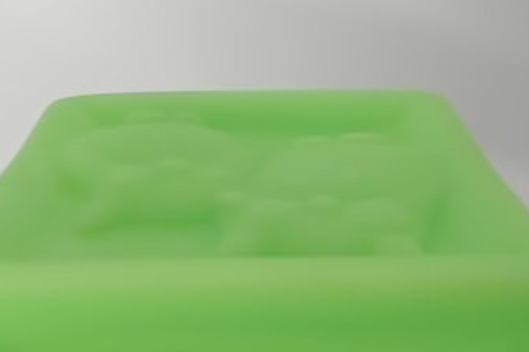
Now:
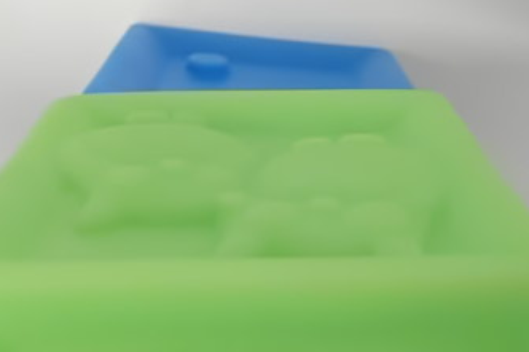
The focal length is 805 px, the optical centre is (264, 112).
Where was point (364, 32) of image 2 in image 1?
out of view
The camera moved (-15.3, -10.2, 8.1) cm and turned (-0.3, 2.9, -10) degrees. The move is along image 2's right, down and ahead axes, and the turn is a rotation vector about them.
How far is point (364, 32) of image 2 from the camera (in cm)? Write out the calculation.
Match in image 1: out of view, so can't triangulate
Depth by eye ≈ 16.6 cm
